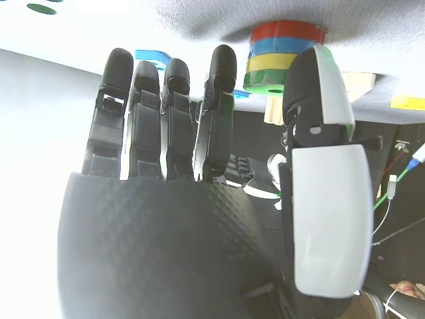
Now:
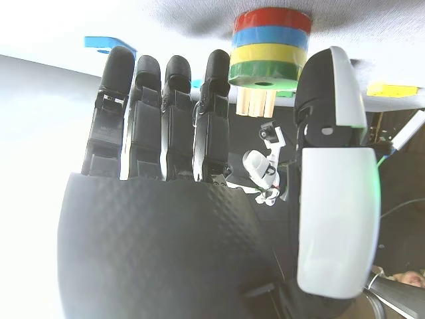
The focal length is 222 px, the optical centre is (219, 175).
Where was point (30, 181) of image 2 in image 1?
[66, 177]
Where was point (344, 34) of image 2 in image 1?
[372, 52]
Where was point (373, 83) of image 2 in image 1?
[397, 96]
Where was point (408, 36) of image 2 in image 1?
out of view
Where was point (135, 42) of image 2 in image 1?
[178, 55]
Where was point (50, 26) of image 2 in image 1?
[108, 40]
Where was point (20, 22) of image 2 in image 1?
[84, 37]
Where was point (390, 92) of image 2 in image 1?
[415, 105]
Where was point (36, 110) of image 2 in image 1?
[77, 113]
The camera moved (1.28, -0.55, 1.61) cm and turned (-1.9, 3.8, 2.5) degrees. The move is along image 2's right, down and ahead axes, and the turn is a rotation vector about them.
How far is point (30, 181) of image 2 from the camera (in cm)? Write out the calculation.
In image 1: (66, 177)
Lens distortion: too large to triangulate
Estimated depth ≈ 33.7 cm
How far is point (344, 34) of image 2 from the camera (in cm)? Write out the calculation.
In image 1: (372, 52)
Lens distortion: too large to triangulate
Estimated depth ≈ 13.1 cm
